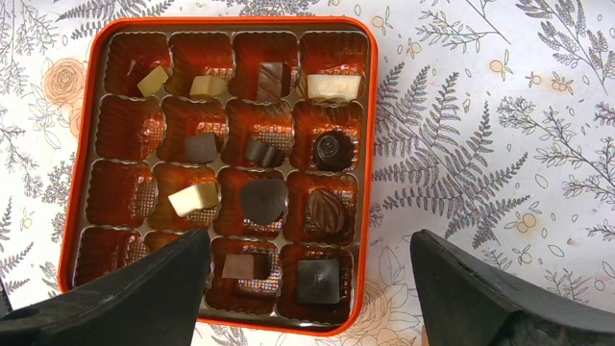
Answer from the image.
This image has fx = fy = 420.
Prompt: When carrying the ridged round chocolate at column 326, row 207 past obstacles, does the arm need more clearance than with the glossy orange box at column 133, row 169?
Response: no

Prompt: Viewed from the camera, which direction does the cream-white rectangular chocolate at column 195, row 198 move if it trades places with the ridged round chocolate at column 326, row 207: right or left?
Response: right

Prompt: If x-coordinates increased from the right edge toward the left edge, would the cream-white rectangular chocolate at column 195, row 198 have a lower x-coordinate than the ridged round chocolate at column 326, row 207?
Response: no

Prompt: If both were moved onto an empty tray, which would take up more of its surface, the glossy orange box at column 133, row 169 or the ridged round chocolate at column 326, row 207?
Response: the glossy orange box

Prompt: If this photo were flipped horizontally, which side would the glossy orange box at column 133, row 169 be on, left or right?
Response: right

